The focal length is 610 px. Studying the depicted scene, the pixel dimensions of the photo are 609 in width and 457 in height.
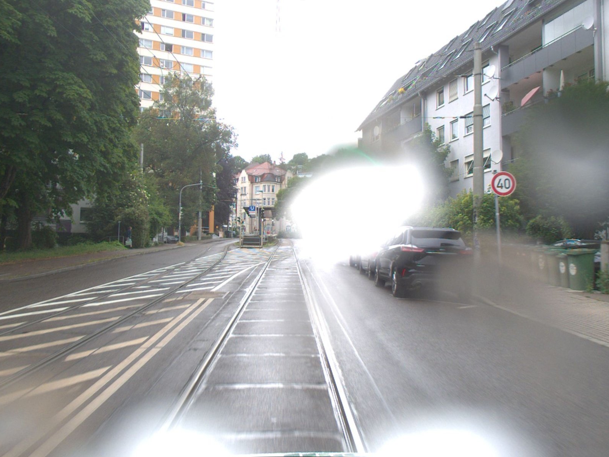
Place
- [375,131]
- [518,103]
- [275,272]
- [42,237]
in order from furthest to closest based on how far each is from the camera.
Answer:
[375,131] → [42,237] → [518,103] → [275,272]

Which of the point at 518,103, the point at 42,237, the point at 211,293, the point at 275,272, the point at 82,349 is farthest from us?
the point at 42,237

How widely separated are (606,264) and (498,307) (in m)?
4.33

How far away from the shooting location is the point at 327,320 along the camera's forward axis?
11.0 m

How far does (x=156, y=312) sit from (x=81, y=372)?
486 centimetres

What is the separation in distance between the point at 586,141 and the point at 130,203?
3786cm

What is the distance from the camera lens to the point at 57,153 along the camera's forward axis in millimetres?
40483

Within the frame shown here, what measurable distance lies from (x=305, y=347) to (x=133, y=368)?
228cm

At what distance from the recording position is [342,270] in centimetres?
2469

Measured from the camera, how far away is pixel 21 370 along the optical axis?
6.94 metres

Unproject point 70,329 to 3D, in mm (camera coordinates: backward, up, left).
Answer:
(-9809, -1545, 3747)

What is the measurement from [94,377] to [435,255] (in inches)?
375

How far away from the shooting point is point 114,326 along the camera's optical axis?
10234 millimetres

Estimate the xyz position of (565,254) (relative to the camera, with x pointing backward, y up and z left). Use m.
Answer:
(-17.00, -0.69, -7.20)

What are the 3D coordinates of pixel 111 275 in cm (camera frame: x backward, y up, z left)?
(-2128, -157, 671)

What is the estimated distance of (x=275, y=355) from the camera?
25.2 feet

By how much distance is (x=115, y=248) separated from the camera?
4274 cm

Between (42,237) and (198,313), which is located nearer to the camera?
(198,313)

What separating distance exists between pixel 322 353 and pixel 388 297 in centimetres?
729

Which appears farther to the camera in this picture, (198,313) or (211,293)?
(211,293)

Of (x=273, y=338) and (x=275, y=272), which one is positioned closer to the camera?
(x=273, y=338)

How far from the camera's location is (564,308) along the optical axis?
1306cm

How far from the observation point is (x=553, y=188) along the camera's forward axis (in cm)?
2336
